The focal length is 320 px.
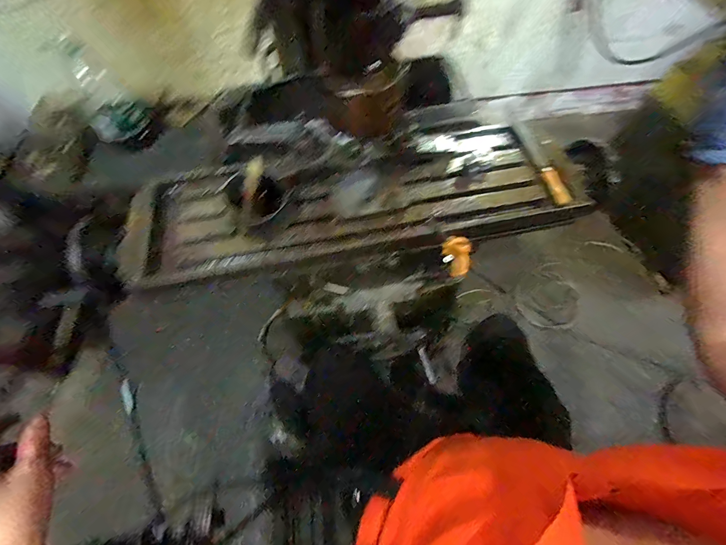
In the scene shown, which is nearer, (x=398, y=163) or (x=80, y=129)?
(x=398, y=163)

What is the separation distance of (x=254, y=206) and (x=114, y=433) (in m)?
0.423

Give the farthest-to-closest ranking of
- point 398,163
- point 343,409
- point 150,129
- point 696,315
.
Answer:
point 150,129 > point 343,409 > point 398,163 > point 696,315

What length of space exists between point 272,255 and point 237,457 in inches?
15.89

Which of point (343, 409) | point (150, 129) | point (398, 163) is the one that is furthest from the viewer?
point (150, 129)

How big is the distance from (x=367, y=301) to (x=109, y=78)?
1.385 meters

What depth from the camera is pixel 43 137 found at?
3.794ft

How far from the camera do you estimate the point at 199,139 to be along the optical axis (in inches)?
58.14

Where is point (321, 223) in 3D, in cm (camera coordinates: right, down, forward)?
(-7.8, -9.1, 59.5)

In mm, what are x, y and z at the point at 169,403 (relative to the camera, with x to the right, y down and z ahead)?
(-360, 245, 597)

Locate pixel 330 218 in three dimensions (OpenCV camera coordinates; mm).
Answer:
(-61, -100, 598)

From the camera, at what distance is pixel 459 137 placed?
26.78 inches

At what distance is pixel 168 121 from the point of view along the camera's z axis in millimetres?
1394

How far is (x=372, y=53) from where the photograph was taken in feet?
2.117

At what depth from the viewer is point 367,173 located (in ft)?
1.961

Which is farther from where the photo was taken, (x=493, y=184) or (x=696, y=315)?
(x=493, y=184)

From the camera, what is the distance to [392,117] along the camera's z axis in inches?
22.57

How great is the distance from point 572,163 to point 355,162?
426 mm

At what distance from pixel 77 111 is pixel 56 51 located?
19.5 cm

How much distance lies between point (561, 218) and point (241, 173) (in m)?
0.574

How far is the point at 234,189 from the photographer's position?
1.747 ft

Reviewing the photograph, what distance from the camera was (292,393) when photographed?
0.728 metres

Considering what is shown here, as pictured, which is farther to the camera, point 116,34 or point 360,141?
point 116,34
